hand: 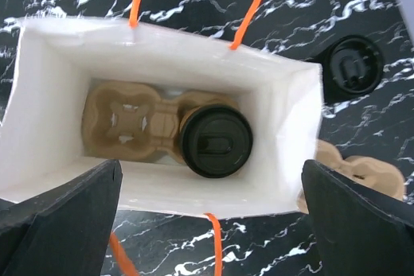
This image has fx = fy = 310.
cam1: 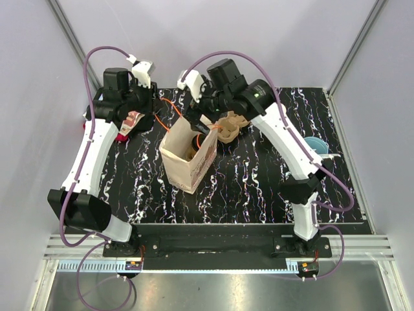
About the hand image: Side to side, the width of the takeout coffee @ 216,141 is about 0.086 meters.
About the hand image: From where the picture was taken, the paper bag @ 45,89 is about 0.246 meters away.
